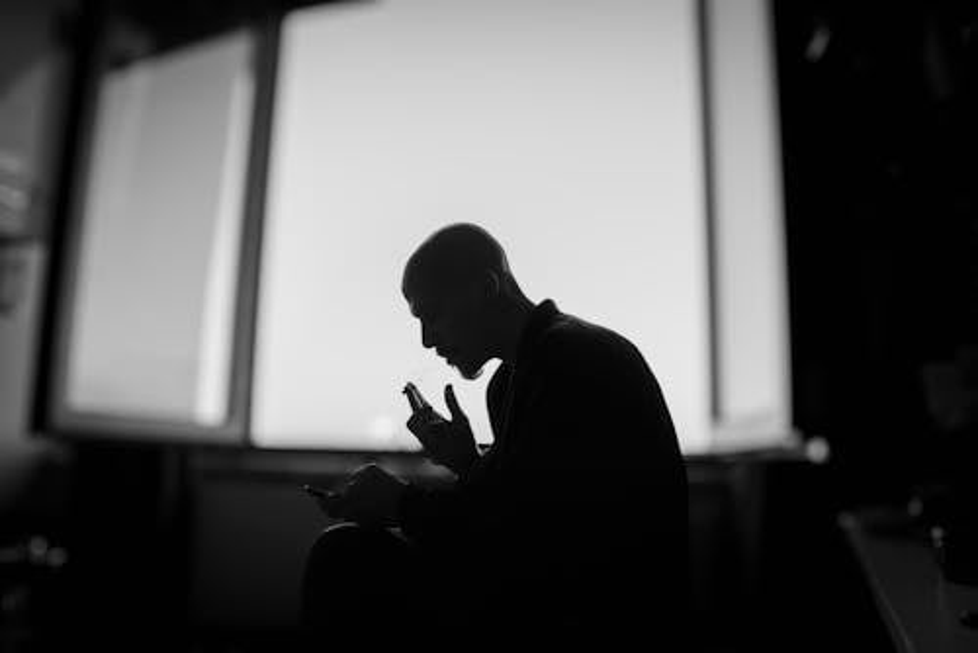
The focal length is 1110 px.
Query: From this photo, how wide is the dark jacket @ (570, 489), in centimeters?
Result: 49.3 centimeters
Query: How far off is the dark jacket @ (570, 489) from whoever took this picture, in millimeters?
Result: 1971 millimeters
